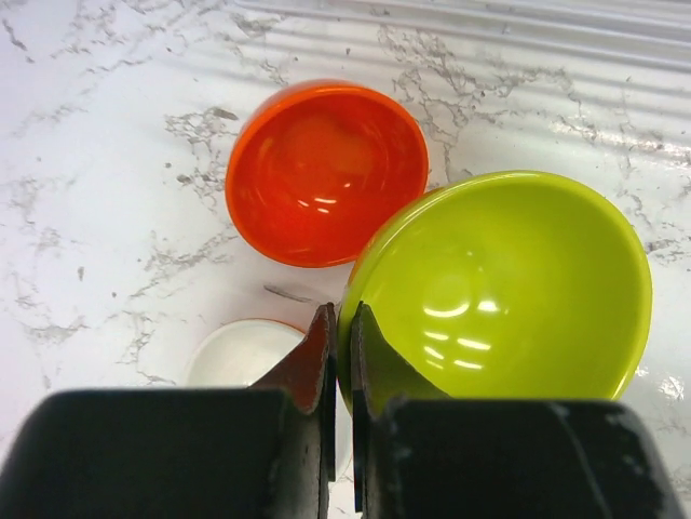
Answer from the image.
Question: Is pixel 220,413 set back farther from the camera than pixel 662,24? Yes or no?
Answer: No

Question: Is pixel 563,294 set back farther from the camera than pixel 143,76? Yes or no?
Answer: No

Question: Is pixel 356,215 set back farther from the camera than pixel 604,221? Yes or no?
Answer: Yes

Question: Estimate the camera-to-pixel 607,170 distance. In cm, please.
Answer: 24.3 centimeters or so.

